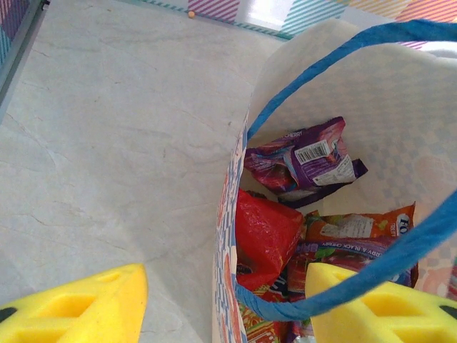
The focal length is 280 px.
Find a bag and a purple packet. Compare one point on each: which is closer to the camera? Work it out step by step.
Bag: at (393, 91), depth ≈ 22.2 cm
Purple packet: at (305, 164), depth ≈ 31.0 cm
Comparison: 22.2 < 31.0
Closer: bag
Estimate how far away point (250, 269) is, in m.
0.27
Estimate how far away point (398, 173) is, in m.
0.32
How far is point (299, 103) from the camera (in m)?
0.27
